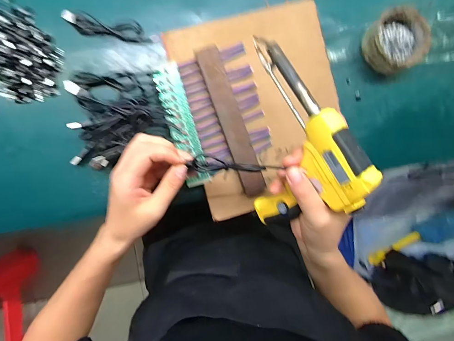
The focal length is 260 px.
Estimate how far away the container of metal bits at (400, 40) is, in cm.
38.4
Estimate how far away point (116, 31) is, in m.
0.341
